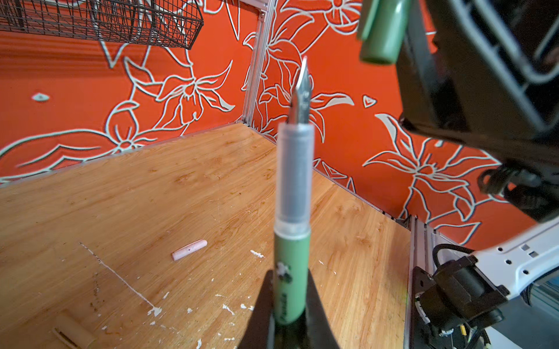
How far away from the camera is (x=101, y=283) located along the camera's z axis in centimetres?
29.0

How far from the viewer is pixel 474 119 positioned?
78 millimetres

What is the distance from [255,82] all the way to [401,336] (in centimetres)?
82.5

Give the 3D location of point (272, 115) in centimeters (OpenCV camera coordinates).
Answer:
(-4.8, -20.4, 82.3)

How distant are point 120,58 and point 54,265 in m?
0.388

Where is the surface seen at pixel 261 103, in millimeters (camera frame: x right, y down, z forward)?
(-96, -255, 835)

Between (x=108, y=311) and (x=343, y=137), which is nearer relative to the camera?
(x=108, y=311)

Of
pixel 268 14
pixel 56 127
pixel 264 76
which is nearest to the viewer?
pixel 56 127

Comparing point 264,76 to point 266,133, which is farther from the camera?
point 266,133

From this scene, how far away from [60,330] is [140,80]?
46.4 centimetres

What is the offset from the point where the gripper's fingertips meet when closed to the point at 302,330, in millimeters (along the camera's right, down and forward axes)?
(7, 2, -26)

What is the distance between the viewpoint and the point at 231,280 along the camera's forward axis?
344 millimetres

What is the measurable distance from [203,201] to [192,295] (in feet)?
0.626

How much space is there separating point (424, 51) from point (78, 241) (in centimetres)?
49.1

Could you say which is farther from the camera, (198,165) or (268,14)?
(268,14)

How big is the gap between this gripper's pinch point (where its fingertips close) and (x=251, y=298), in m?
0.290

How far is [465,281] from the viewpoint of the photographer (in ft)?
1.046

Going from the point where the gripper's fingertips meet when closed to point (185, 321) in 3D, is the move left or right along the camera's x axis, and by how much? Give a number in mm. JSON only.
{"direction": "left", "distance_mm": 144}

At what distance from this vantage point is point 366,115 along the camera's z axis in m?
0.631

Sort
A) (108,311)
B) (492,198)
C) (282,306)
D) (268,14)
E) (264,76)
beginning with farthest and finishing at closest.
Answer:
(264,76), (268,14), (492,198), (108,311), (282,306)

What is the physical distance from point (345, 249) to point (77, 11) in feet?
2.230

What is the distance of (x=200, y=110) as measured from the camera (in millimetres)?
672

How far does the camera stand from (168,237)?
369mm

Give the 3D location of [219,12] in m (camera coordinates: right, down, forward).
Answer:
(-0.186, -0.416, 0.559)

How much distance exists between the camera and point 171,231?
0.380 m

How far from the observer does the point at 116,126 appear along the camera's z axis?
487 mm

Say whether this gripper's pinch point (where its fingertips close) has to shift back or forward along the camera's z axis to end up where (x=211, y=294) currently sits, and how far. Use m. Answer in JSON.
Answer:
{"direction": "forward", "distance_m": 0.226}
